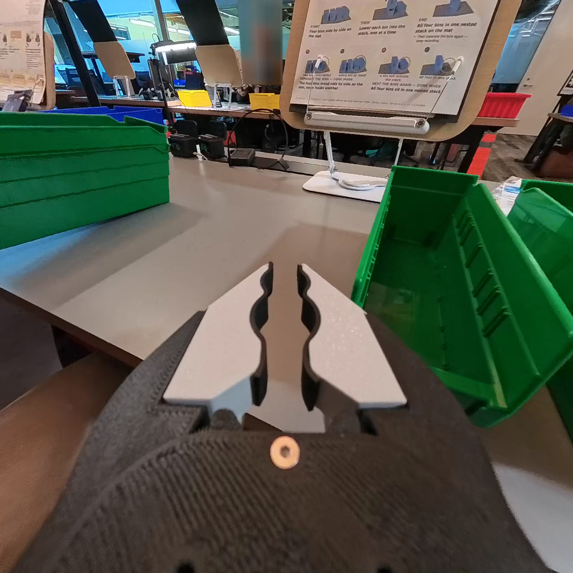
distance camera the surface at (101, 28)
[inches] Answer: 72.9 in
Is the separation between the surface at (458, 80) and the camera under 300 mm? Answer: no
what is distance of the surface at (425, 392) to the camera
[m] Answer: 0.066 m
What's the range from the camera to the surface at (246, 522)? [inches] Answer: 1.6 in
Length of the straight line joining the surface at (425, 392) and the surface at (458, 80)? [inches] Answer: 19.8 in
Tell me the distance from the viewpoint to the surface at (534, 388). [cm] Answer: 12.4 cm
